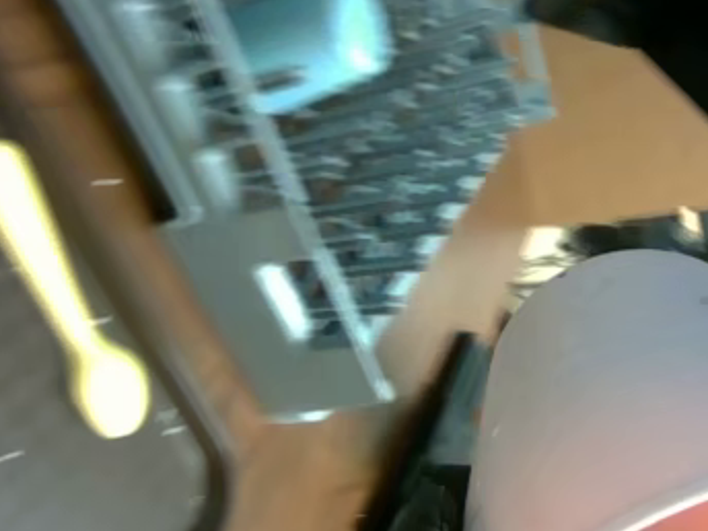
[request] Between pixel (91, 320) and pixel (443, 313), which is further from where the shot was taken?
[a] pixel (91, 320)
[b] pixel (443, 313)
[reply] [b] pixel (443, 313)
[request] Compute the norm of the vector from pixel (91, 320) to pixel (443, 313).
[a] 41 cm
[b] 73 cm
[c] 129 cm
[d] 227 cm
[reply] [a] 41 cm
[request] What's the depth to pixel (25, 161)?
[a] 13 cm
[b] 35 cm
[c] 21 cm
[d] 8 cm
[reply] [b] 35 cm
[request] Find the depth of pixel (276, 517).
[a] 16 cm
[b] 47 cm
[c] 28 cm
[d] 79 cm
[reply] [b] 47 cm
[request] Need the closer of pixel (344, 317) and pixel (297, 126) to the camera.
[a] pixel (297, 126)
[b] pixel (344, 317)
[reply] [b] pixel (344, 317)
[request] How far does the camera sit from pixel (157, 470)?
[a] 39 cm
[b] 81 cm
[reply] [a] 39 cm
